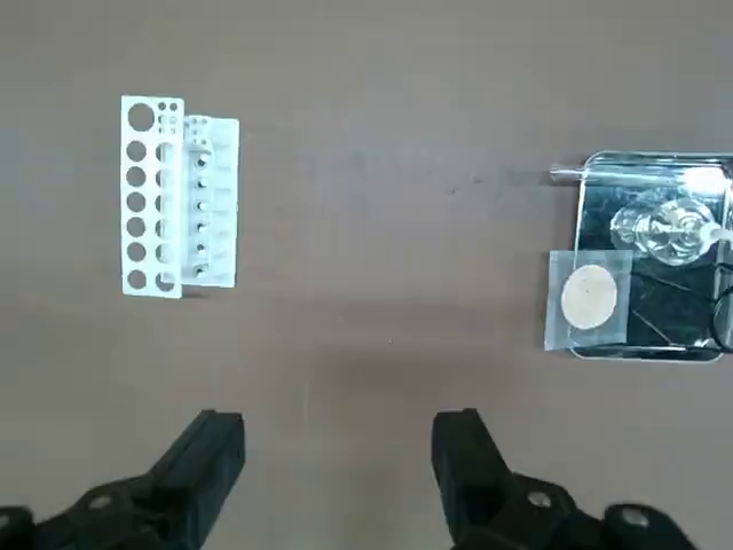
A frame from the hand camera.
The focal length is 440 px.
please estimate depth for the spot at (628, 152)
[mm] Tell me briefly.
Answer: The spot at (628, 152) has a depth from the camera of 545 millimeters.
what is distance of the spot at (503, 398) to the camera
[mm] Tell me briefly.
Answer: From the lens, the spot at (503, 398) is about 604 millimeters away.
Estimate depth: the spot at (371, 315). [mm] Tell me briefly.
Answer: The spot at (371, 315) has a depth from the camera of 596 millimeters.
